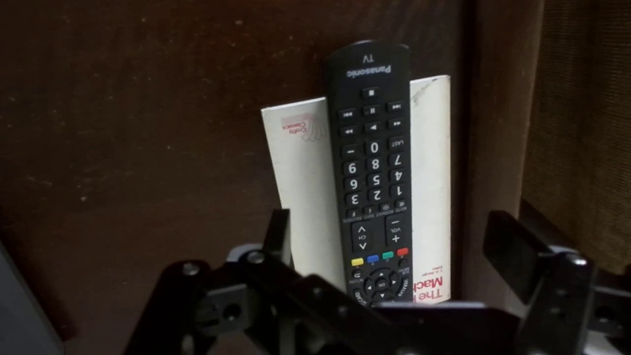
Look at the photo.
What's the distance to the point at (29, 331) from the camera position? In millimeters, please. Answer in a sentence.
The camera is separated from the point at (29, 331) by 225 mm.
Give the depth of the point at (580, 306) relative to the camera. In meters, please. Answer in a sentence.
From the viewpoint of this photo, the point at (580, 306) is 0.087 m away.
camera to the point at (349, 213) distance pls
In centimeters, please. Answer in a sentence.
The distance from the camera to the point at (349, 213) is 22.7 cm.
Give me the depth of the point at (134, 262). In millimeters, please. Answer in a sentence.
Relative to the camera, the point at (134, 262) sits at a depth of 243 mm.
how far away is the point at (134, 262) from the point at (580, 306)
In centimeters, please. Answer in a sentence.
The distance of the point at (580, 306) from the point at (134, 262) is about 24.4 cm.
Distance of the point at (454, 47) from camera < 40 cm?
Yep.
